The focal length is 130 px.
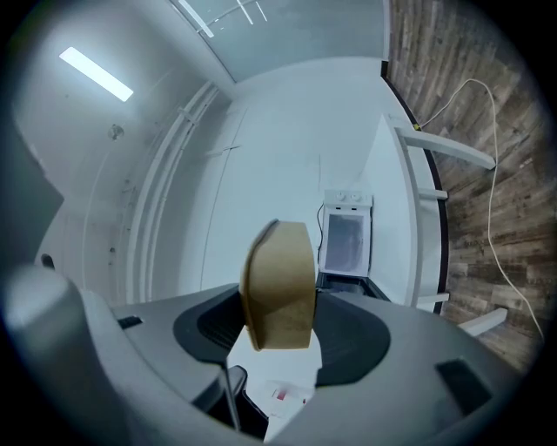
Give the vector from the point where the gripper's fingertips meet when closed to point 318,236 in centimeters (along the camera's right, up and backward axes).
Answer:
(31.4, -7.1, -91.3)

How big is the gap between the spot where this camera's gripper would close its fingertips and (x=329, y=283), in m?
0.567

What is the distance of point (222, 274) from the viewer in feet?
4.193

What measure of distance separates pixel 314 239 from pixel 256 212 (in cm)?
61.2

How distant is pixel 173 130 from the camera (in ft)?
4.383

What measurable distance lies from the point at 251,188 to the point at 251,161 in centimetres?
36.2

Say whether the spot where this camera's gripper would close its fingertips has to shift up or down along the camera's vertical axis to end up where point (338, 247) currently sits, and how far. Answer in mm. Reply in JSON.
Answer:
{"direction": "down", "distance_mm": 92}

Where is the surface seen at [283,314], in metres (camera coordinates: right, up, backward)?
(0.003, -0.062, -0.077)

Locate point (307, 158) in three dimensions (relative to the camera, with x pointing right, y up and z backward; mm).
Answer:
(271, 599, -1185)

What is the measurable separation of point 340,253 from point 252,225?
0.851 meters

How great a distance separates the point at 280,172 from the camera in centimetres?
126.2

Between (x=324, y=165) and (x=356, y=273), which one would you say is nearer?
(x=356, y=273)

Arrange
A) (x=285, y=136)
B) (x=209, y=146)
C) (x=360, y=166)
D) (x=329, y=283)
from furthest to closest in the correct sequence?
(x=209, y=146) > (x=285, y=136) > (x=360, y=166) > (x=329, y=283)

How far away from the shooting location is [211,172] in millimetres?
1696

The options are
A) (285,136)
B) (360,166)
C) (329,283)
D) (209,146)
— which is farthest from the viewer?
(209,146)

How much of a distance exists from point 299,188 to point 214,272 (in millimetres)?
1262

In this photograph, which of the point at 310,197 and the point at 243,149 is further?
the point at 243,149

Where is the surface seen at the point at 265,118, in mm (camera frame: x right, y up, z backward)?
(-201, 1414, -1548)

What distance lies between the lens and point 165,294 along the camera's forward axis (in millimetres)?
1600

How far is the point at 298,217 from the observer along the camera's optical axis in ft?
3.631

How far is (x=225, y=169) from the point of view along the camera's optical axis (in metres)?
1.584

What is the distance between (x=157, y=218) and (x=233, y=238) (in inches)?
43.97

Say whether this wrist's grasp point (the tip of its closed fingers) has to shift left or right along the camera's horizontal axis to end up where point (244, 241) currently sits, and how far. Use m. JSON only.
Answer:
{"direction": "left", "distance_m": 0.331}

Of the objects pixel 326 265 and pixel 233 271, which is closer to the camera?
pixel 326 265

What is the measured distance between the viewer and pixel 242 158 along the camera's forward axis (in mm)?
1512

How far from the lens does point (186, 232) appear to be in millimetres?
1652

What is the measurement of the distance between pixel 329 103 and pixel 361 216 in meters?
1.549
